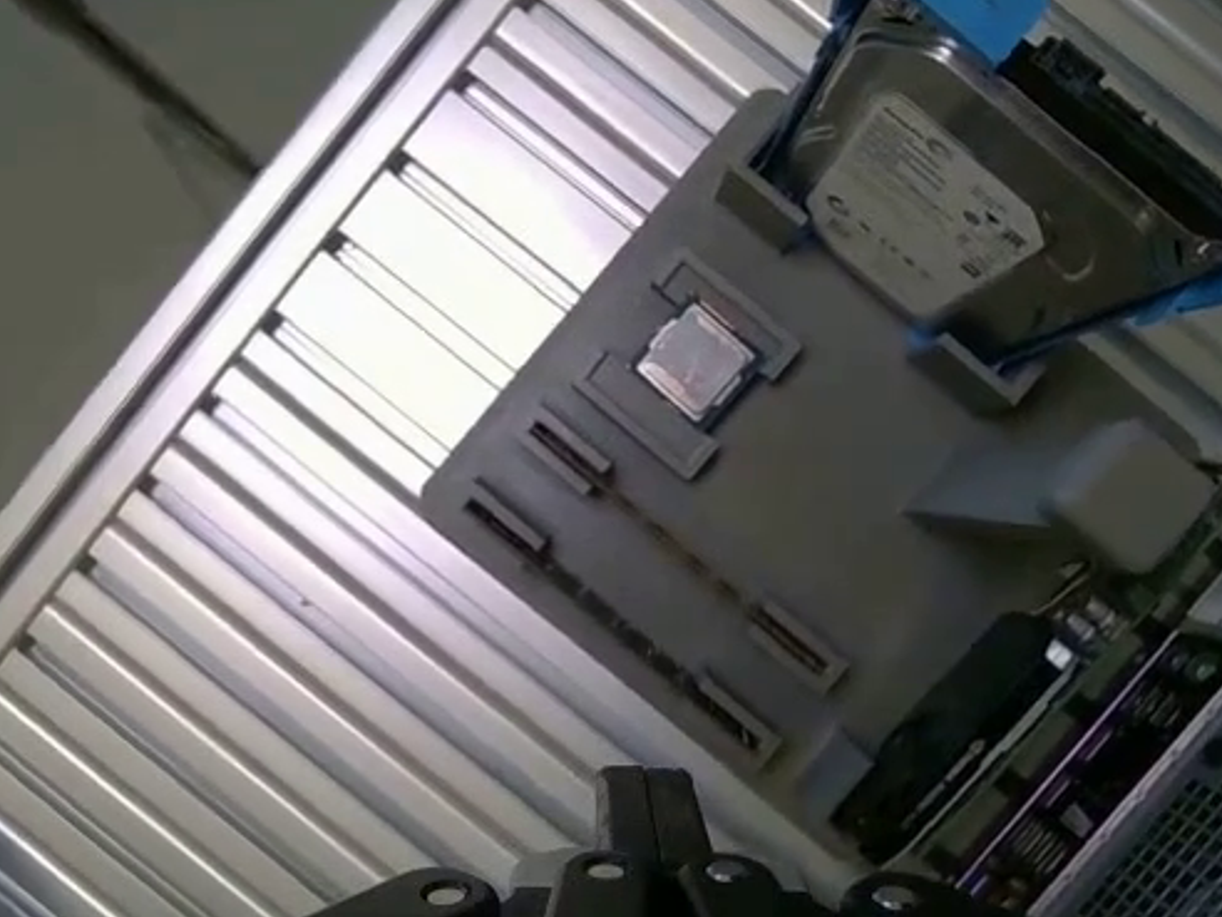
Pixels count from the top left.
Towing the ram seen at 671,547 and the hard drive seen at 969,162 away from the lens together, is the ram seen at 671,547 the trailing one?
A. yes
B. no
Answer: B
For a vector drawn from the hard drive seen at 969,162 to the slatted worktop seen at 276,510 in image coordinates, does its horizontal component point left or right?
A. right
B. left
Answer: B
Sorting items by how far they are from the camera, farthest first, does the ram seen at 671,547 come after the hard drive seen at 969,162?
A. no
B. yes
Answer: A
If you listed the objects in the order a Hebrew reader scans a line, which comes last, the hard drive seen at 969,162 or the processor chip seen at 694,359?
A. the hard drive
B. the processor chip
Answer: B
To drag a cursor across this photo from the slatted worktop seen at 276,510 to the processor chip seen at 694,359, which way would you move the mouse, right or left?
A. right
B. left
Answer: A
